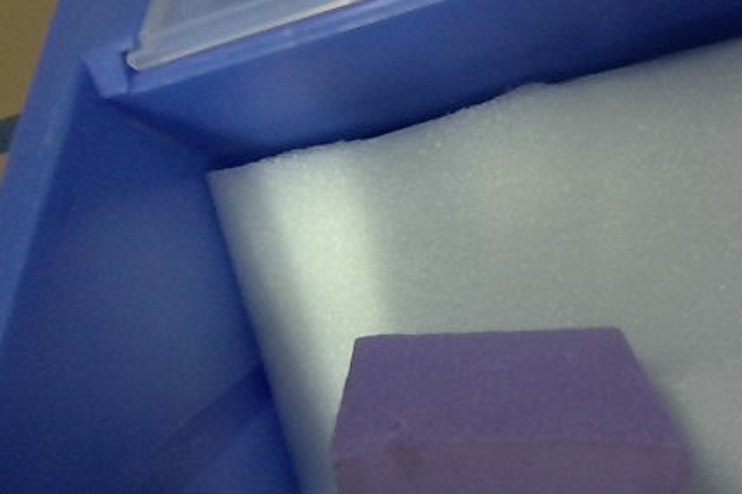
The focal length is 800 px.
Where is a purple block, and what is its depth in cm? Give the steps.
Position in the image: (505, 468)
Edges: (340, 491), (680, 491)
Size in pixels = 680 - 340 = 340 px
Real size ≈ 5.4 cm
Depth = focal length * real size / size in pixels = 800 * 5.4 / 340 = 12.7 cm
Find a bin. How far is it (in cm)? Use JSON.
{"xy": [85, 394], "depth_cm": 14.8}
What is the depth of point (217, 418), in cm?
19.1
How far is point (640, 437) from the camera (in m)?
0.127
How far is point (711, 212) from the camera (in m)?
0.192
